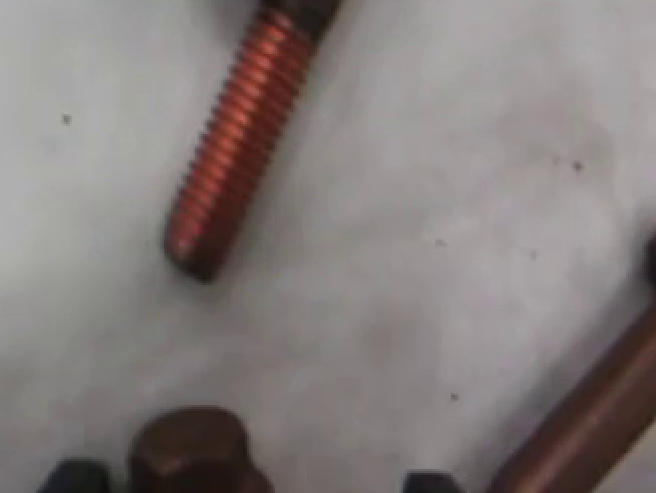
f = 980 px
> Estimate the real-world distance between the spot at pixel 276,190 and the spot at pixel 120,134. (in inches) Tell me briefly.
Roughly 0.8 in in a straight line.
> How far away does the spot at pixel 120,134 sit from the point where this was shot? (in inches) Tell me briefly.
Close to 4.4 in.
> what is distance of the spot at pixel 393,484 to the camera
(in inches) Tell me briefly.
Approximately 5.2 in.
